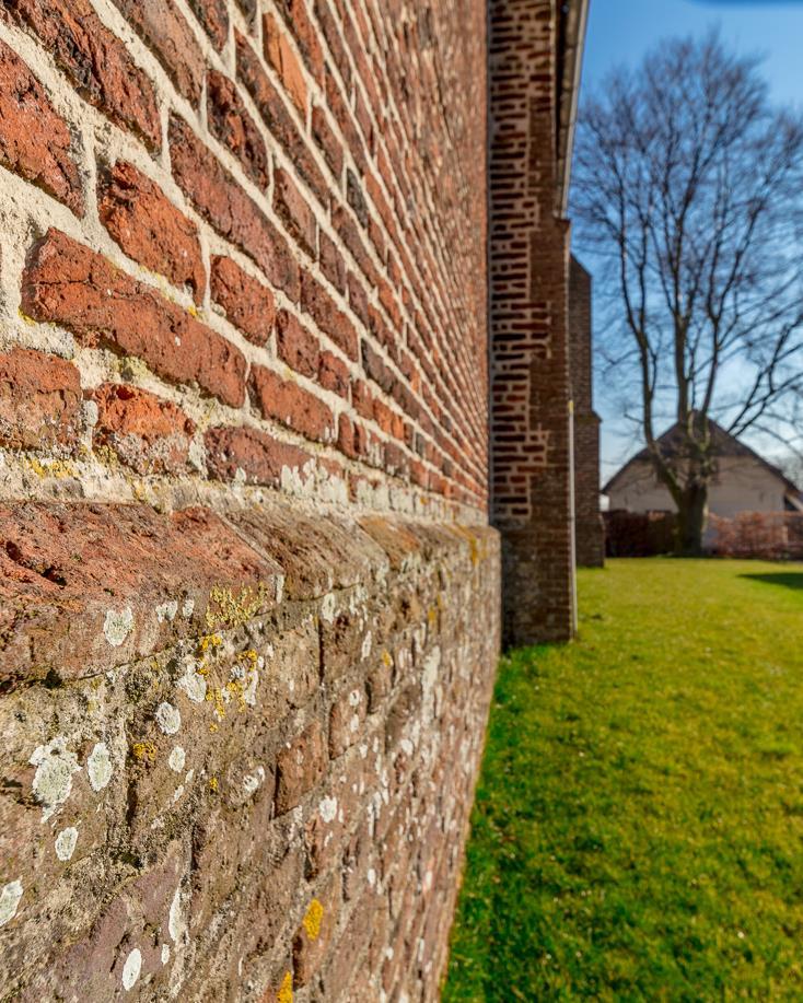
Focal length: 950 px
Q1. Could you tell me how far apart the red brick seen at (127, 317) and point (48, 757) really are in metres? Leave out the unit.
A1. 0.232

Q2. Judging from the image, how far is the white lichen patch seen at (53, 774) from point (91, 104) in metres? Leave out the unit.
A2. 0.349

Q3. what is distance of the white lichen patch seen at (53, 774) to the camera
(in metres) Leave out the unit.
A3. 0.478

Q4. How far into the scene is the red brick seen at (127, 317), counting from the camera in metres? Leave out the unit.
A4. 0.510

Q5. Depth estimate for point (10, 448), please. (in metres) Leave out the unit.
A5. 0.488

Q6. What's the distance to point (48, 757) from the camera position in metres? Leave out the unit.
A6. 0.477

Q7. Tell me how far it is between point (10, 448) and point (91, 146). (in metres) Leave out the unit.
A7. 0.166

Q8. In this picture, how far from the camera is point (91, 146) in metres? Leave out the unit.
A8. 0.503

